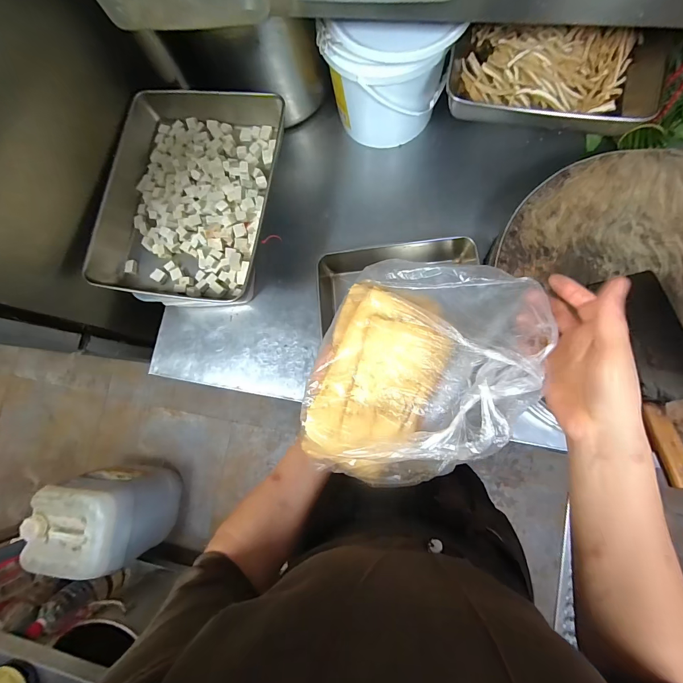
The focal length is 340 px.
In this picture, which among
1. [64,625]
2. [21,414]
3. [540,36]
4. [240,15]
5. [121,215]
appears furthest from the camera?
[21,414]

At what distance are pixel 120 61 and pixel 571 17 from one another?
2.854ft

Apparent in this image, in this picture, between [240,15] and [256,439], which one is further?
[256,439]

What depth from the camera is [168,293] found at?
1.885 feet

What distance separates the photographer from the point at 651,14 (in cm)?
61.6

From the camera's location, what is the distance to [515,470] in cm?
119.8

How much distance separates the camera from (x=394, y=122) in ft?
2.154

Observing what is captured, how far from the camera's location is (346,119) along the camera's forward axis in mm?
664

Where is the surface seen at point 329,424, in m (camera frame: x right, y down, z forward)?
(-0.012, 0.087, 0.355)

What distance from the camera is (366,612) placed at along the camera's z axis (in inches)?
8.23

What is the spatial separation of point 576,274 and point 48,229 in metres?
0.877

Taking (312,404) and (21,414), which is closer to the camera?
(312,404)

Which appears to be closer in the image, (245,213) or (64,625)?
(245,213)

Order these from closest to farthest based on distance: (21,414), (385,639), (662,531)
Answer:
1. (385,639)
2. (662,531)
3. (21,414)

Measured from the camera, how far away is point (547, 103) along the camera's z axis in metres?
0.516

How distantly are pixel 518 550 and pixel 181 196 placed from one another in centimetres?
80.9

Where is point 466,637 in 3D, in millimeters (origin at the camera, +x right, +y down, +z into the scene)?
(76, 181, 204)

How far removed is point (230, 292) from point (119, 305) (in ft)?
0.984

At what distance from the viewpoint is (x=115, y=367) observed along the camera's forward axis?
1.424 meters

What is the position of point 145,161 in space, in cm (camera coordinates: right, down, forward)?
(-34.3, -31.5, 61.1)

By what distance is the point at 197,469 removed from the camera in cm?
129.7

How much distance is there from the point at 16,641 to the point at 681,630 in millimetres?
1324

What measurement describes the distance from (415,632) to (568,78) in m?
0.690
